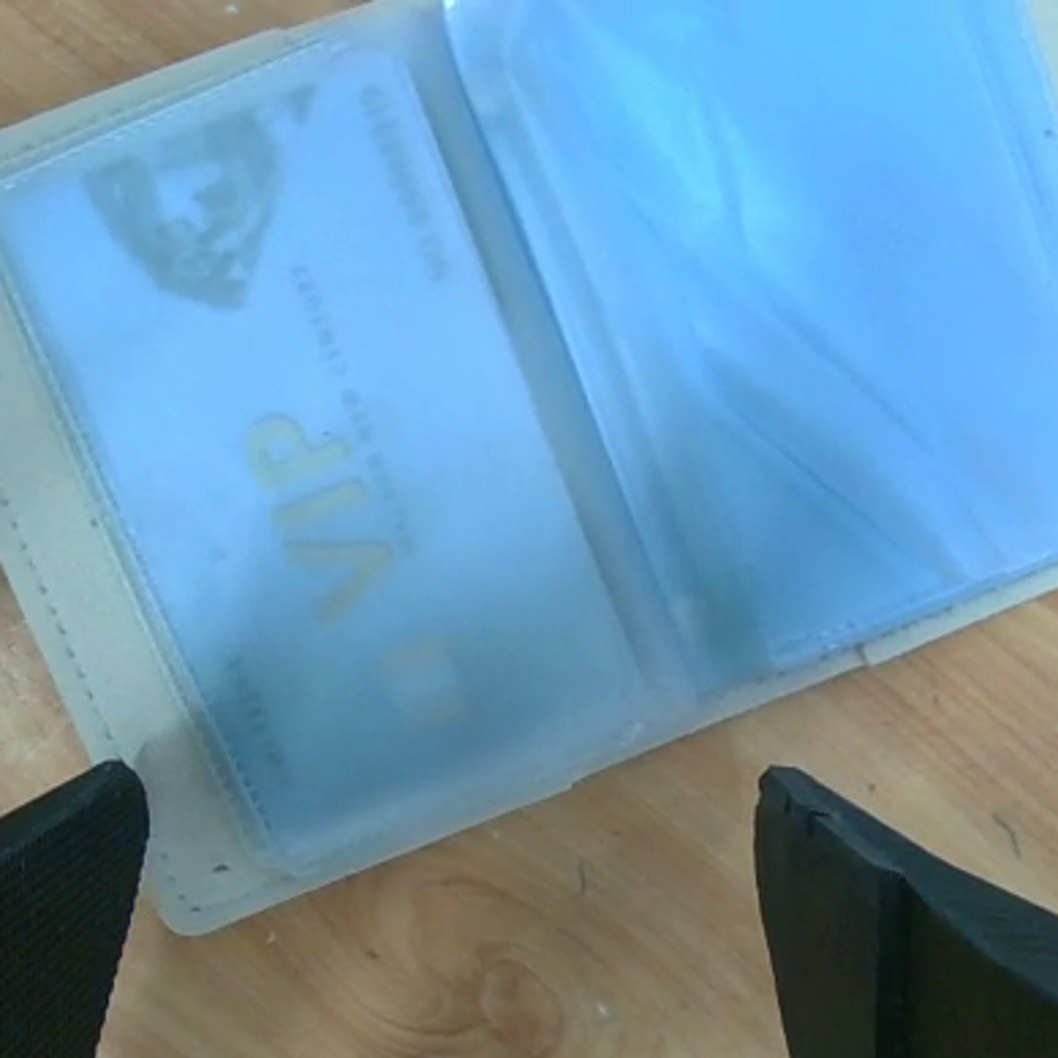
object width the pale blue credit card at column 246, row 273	5.4 cm
